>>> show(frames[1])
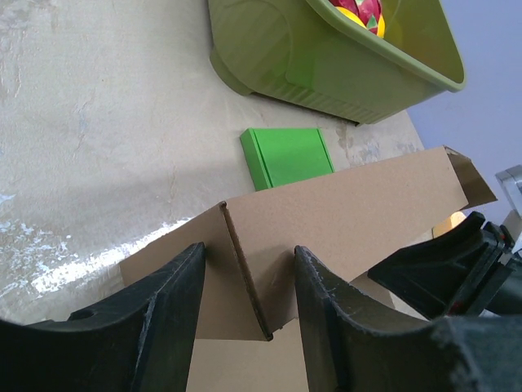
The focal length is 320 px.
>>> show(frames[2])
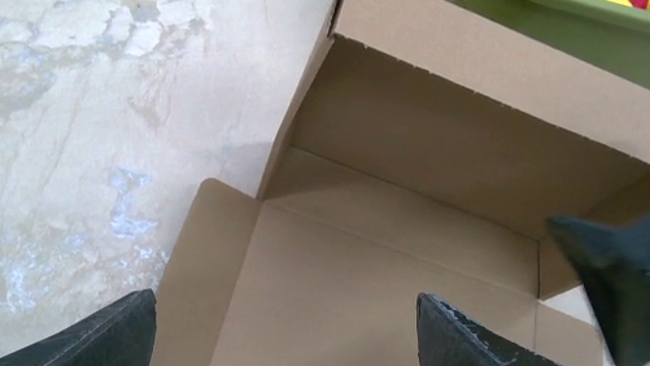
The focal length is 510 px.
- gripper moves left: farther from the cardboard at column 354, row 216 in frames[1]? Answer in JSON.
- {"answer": true}
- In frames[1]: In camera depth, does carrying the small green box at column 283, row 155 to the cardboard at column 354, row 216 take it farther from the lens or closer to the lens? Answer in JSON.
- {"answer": "closer"}
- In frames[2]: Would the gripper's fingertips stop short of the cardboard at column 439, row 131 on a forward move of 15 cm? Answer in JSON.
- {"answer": true}
